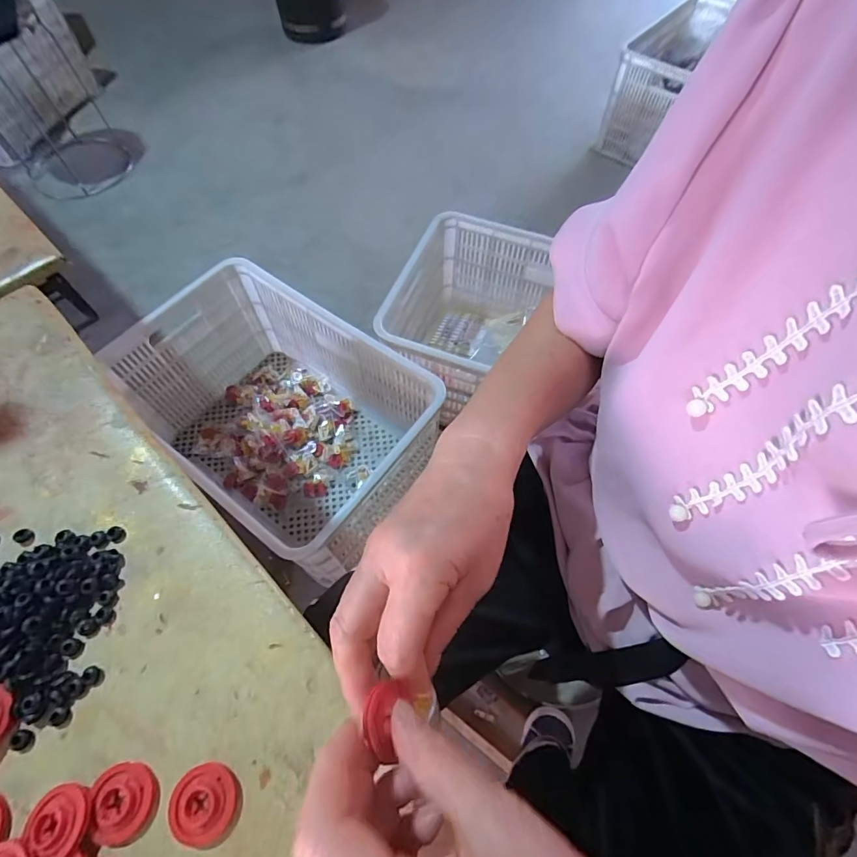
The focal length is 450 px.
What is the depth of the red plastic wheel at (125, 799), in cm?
22.7
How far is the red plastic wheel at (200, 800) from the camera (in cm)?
22.7
